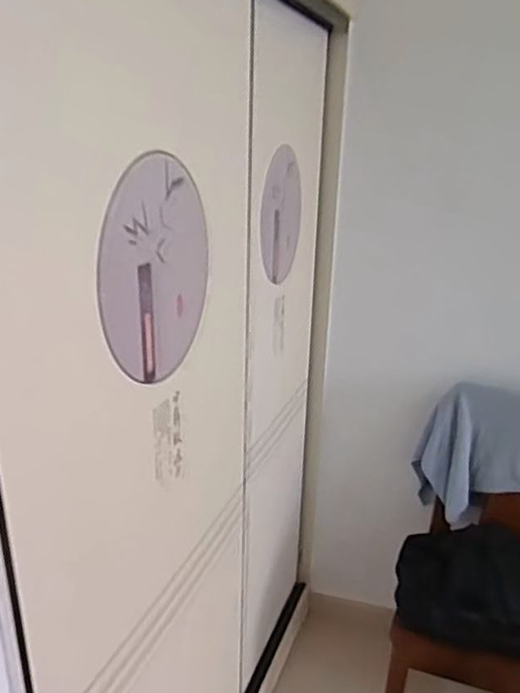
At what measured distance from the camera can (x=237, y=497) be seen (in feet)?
4.30

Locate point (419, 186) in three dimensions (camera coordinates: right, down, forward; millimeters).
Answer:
(430, -410, 1833)

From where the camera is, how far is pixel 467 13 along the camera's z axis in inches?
65.98

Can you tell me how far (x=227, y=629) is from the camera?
53.70 inches

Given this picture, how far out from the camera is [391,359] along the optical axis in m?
1.85

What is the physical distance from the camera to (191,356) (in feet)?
3.31

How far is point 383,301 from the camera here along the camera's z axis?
6.041 feet

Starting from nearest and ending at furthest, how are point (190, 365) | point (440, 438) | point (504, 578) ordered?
point (190, 365) < point (504, 578) < point (440, 438)

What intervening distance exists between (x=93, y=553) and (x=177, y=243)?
417mm

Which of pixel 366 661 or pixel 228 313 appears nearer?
pixel 228 313

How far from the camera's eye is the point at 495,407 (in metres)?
1.73

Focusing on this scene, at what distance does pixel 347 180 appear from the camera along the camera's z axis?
1932 mm

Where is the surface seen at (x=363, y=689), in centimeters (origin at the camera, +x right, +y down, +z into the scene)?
(28.4, 94.5, 167.4)

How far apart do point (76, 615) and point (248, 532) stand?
2.066 ft

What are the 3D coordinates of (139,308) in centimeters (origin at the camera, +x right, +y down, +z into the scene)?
(-14.8, -3.9, 83.8)

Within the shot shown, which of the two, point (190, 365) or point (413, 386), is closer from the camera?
point (190, 365)

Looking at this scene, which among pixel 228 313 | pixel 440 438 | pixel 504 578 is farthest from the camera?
pixel 440 438

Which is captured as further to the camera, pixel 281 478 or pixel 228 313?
pixel 281 478

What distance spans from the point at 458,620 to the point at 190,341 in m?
1.06

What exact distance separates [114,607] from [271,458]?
2.669 feet

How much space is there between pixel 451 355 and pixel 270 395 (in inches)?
21.16

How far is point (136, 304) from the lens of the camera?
0.83 meters

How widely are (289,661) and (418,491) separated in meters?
0.65
